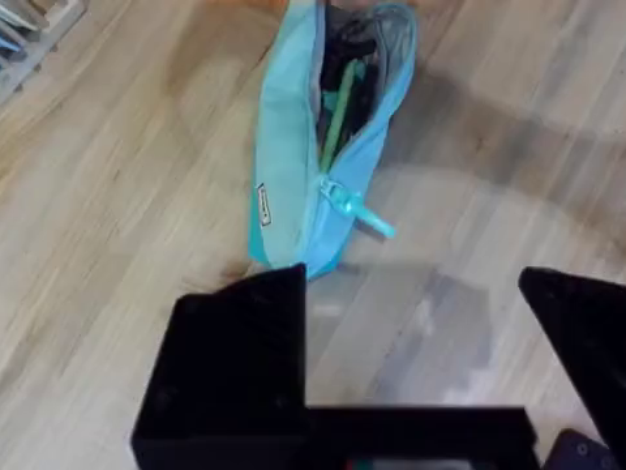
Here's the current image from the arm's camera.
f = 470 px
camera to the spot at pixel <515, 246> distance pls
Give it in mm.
That's 411 mm.
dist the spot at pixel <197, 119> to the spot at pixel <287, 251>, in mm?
I get 163 mm.
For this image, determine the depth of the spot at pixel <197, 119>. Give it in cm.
About 43.3 cm.
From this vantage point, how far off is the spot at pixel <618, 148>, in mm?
423 mm, roughly.
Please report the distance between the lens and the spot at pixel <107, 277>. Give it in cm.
41.2 cm.
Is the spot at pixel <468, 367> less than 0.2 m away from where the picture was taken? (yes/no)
No.
